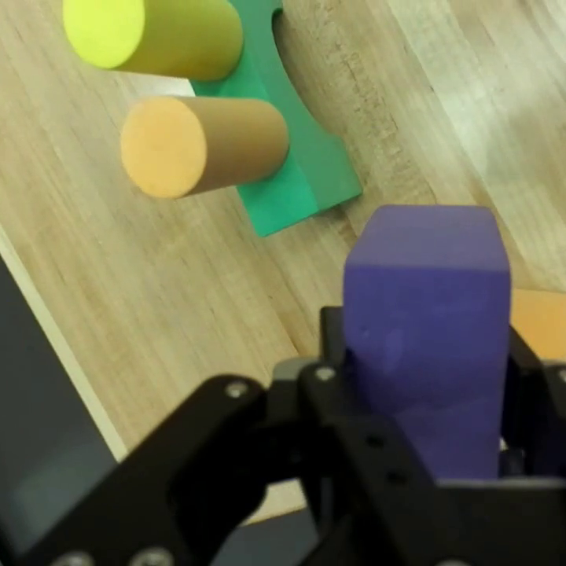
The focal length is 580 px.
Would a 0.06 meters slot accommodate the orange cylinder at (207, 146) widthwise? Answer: yes
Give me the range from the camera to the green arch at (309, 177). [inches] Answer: 11.1 inches
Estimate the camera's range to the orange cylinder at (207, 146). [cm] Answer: 20.7 centimeters
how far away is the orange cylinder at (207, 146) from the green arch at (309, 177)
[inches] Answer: 3.3 inches
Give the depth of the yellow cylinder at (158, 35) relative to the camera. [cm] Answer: 21.5 centimeters
